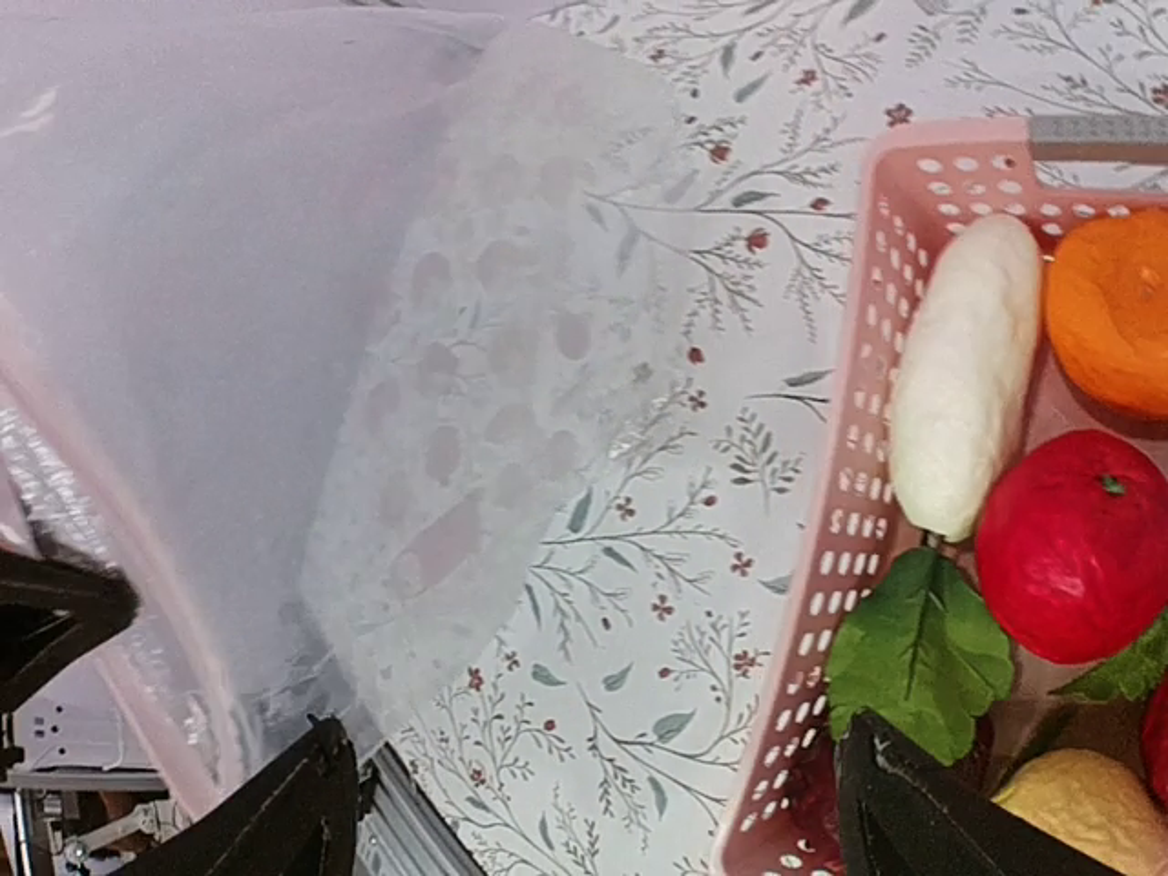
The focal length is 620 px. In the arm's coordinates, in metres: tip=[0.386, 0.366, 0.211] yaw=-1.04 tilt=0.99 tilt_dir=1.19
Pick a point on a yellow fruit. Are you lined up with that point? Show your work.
Yellow fruit: pixel (1077, 794)
Going straight down, the gripper lands at: (870, 661)
Error right in the image ≈ 0.073 m
Error up in the image ≈ -0.051 m
Image right, in the arm's axes = (cos(yaw), sin(yaw)) = (cos(-1.04), sin(-1.04)) = (0.506, -0.862)
Image up, in the arm's axes = (-sin(yaw), cos(yaw)) = (0.862, 0.506)
Move = error right * image right + error up * image up = 0.073 * (0.506, -0.862) + (-0.051) * (0.862, 0.506) = (-0.007, -0.089) m
Goal = tip + move = (0.386, 0.366) + (-0.007, -0.089) = (0.379, 0.277) m
Distance to move = sqrt((-0.007)^2 + (-0.089)^2) = 0.089 m
Lined up (within 0.02 m)? 0.089 >= 0.02, so no
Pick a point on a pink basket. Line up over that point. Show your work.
Pink basket: pixel (938, 174)
Going straight down, the gripper lands at: (870, 661)
Error right in the image ≈ 0.058 m
Error up in the image ≈ 0.169 m
Image right, in the arm's axes = (cos(yaw), sin(yaw)) = (cos(-1.04), sin(-1.04)) = (0.506, -0.862)
Image up, in the arm's axes = (-sin(yaw), cos(yaw)) = (0.862, 0.506)
Move = error right * image right + error up * image up = 0.058 * (0.506, -0.862) + 0.169 * (0.862, 0.506) = (0.175, 0.036) m
Goal = tip + move = (0.386, 0.366) + (0.175, 0.036) = (0.561, 0.402) m
Distance to move = sqrt(0.175^2 + 0.036^2) = 0.179 m
Lined up before moving (within 0.02 m)? 0.179 >= 0.02, so no
